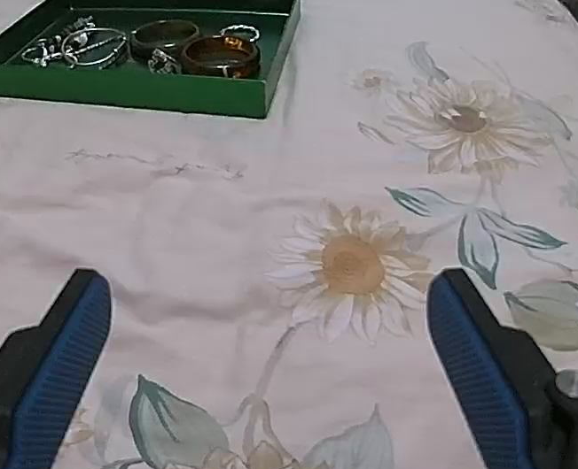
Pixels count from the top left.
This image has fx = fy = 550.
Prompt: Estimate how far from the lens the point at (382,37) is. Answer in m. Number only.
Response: 0.527

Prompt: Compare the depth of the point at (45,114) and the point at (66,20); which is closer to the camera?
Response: point at (45,114)

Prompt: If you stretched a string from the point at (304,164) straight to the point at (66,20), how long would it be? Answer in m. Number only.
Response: 0.386

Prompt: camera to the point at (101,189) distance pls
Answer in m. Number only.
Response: 0.356

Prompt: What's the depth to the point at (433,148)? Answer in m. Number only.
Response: 0.389

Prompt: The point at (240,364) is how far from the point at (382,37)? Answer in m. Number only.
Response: 0.390

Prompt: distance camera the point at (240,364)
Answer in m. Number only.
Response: 0.268

